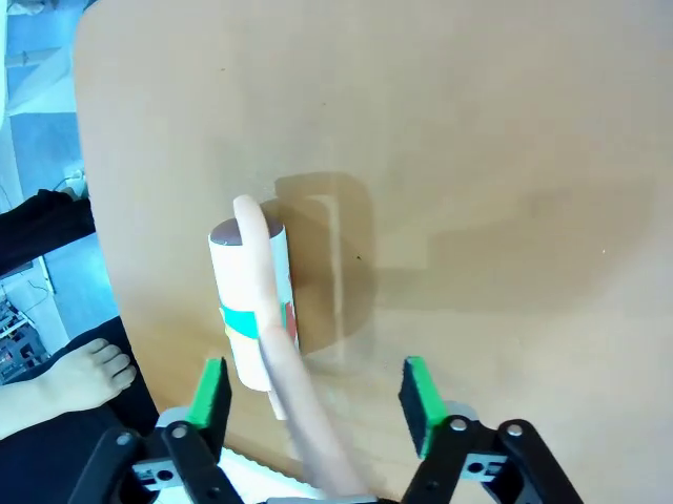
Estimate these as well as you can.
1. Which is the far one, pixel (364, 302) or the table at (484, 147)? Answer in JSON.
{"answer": "pixel (364, 302)"}
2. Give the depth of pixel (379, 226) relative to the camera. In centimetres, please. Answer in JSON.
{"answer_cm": 20.1}
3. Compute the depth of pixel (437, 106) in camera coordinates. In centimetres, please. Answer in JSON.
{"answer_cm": 15.9}
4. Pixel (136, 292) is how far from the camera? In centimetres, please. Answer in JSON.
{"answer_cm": 33.1}
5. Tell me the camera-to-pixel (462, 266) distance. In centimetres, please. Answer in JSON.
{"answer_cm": 18.8}
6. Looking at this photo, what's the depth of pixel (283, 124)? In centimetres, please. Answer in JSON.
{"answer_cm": 20.0}
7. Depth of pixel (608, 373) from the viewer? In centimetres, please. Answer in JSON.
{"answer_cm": 17.0}
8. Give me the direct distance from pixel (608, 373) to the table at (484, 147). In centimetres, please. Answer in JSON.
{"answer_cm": 14.5}
